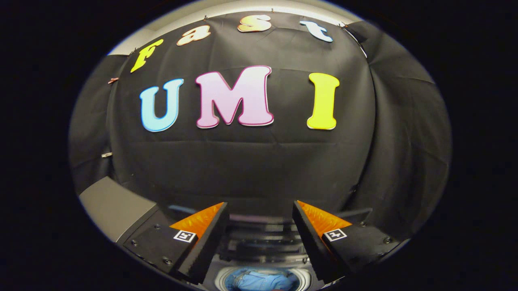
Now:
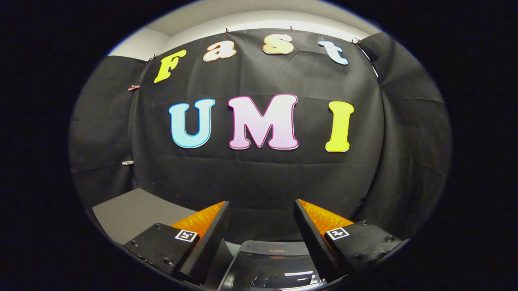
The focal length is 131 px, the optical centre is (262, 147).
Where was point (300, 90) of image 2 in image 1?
[276, 62]
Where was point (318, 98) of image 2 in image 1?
[296, 70]
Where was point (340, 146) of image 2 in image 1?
[325, 123]
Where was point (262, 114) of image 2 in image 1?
[231, 87]
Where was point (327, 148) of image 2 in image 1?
[309, 125]
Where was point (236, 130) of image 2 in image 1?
[203, 107]
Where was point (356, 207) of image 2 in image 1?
[347, 196]
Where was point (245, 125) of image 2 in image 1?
[213, 101]
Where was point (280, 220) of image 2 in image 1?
[260, 210]
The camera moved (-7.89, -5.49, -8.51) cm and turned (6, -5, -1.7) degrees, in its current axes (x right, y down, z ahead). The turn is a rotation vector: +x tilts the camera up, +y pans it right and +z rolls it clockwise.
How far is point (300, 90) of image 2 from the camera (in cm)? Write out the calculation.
In image 1: (276, 62)
Lens distortion: too large to triangulate
Depth ~ 57.8 cm
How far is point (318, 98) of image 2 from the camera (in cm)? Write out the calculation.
In image 1: (296, 70)
Lens distortion: too large to triangulate
Depth ~ 57.3 cm
